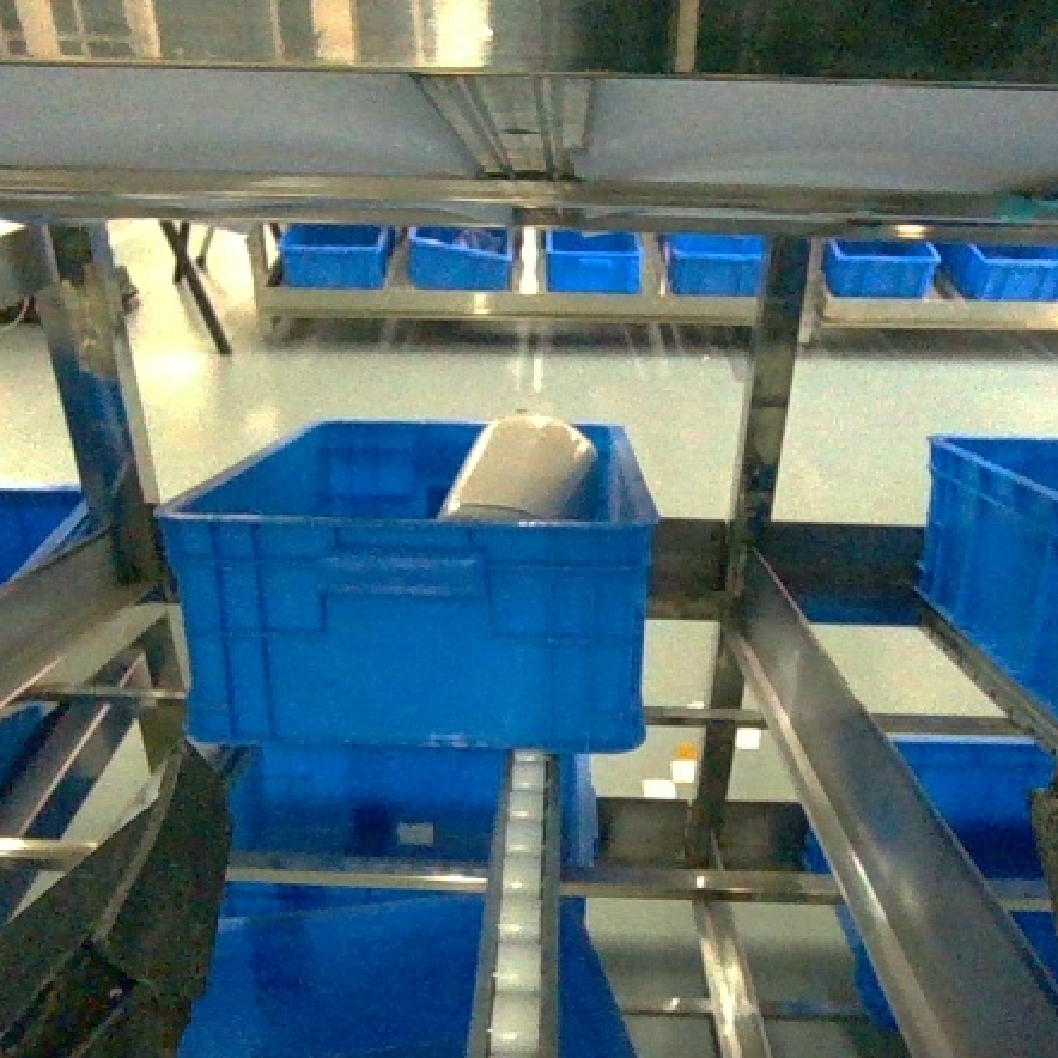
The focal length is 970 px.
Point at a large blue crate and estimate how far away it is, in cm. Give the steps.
Pixel: (353, 621)
Edge pixels: (181, 582), (646, 591)
Apparent size = sqrt((646 - 181)^2 + (591 - 582)^2) = 465 px
Actual size ≈ 29.9 cm
Distance = focal length * actual size / apparent size = 970 * 29.9 / 465 = 62.4 cm
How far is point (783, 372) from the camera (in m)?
0.919
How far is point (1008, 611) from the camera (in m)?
0.807
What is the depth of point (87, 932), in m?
0.076
